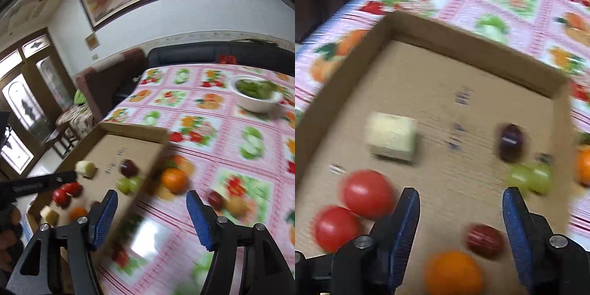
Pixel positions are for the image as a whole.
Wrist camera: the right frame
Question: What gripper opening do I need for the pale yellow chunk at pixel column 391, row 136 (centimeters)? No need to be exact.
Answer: It's about 3 cm across.

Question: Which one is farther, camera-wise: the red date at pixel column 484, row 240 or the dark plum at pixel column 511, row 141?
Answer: That's the dark plum.

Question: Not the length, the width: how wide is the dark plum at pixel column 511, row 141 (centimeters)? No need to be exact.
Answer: I'd estimate 2 cm.

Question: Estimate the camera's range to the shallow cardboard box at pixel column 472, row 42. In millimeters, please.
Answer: The depth is 238 mm.

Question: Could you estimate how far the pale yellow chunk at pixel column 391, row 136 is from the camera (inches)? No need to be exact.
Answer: That's 7 in.

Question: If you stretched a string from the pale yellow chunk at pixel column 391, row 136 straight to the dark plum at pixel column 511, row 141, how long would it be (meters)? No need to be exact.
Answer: They're about 0.09 m apart.

